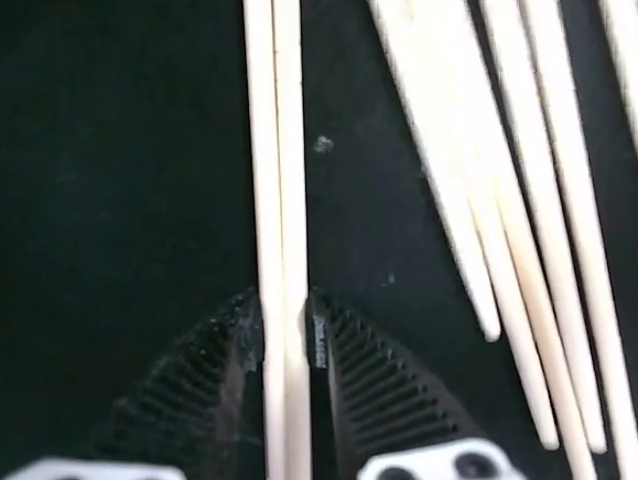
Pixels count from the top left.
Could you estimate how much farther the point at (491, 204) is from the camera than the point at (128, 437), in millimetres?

around 38 mm

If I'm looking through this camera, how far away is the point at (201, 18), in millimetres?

around 109 mm

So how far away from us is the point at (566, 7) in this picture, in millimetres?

around 114 mm

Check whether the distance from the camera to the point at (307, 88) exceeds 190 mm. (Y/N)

N

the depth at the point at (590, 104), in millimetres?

around 119 mm

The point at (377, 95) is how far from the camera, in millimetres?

around 115 mm

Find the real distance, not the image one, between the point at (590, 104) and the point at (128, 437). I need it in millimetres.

around 121 mm

